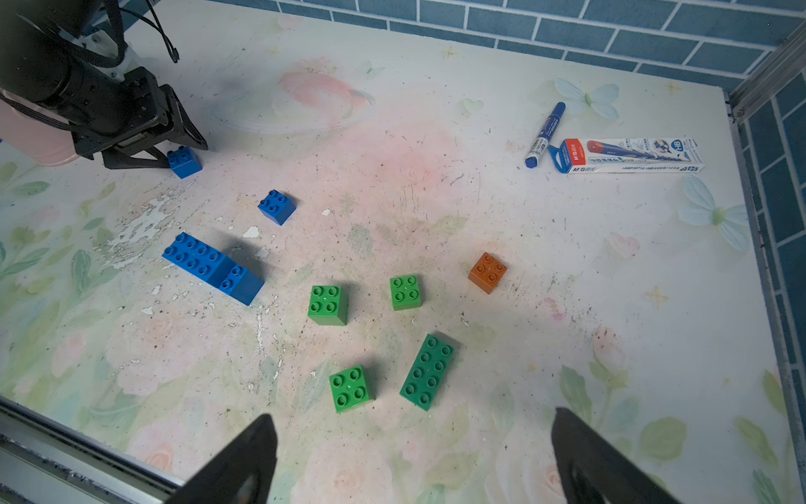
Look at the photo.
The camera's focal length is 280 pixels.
Working up from the photo's lower edge, would the long green brick at pixel (423, 380) be met sooner than the orange brick at pixel (485, 275)?
A) no
B) yes
B
Which of the image's two halves, left or right, should you print if you want the pen box at pixel (580, 154) out of the print?
A) left
B) right
A
